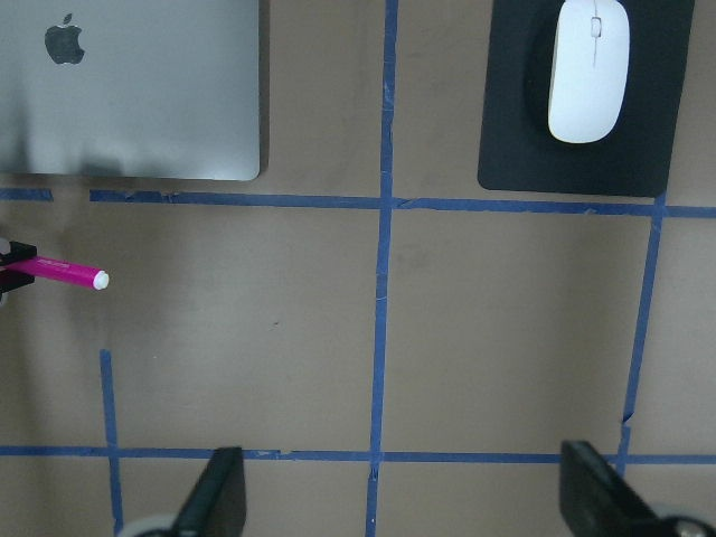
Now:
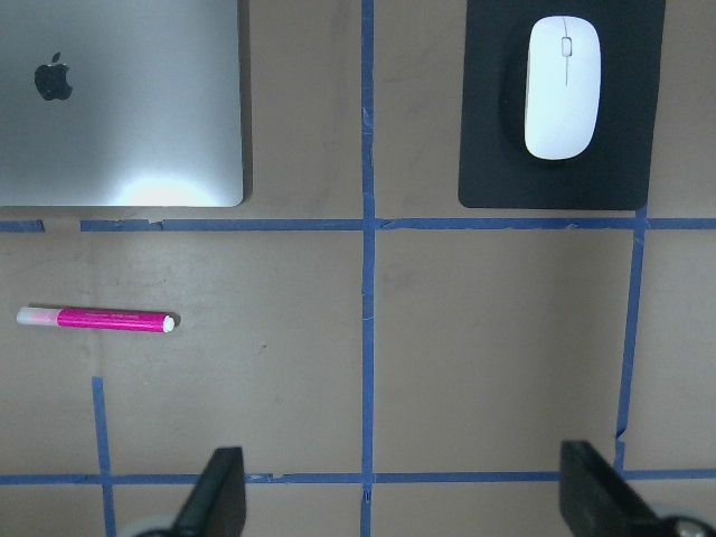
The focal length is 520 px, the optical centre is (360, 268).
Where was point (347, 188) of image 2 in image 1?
[365, 165]
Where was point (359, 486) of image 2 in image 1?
[367, 463]
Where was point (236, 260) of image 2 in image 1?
[250, 235]
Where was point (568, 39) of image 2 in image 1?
[598, 19]
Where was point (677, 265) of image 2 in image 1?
[692, 254]
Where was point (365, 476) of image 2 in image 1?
[373, 454]
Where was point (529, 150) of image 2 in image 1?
[552, 132]
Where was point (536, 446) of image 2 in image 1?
[543, 429]
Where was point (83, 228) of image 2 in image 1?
[92, 198]
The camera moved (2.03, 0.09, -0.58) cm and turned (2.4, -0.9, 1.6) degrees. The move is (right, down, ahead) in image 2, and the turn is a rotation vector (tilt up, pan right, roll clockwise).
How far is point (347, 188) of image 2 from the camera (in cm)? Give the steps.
Match in image 1: (365, 165)
Lens distortion: small
With the camera's turn undone = (365, 165) rotated by (-2.4, 0.9, -1.6) degrees = (371, 187)
Disparity in x = 371 - 347 = 24 px
Pixels from centre = 371 - 360 = 11 px
Depth = (focal length * move right - pixels from centre * move ahead) / disparity = (520 * 2.03 - 11 * (-0.58)) / 24 = (1055.6 - (-6.38)) / 24 = 1061.98 / 24 = 44.2 cm
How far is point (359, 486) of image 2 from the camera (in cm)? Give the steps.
Match in image 1: (367, 463)
Lens distortion: small
With the camera's turn undone = (367, 463) rotated by (-2.4, 0.9, -1.6) degrees = (381, 488)
Disparity in x = 381 - 359 = 22 px
Pixels from centre = 381 - 360 = 21 px
Depth = (focal length * move right - pixels from centre * move ahead) / disparity = (520 * 2.03 - 21 * (-0.58)) / 22 = (1055.6 - (-12.18)) / 22 = 1067.78 / 22 = 48.5 cm
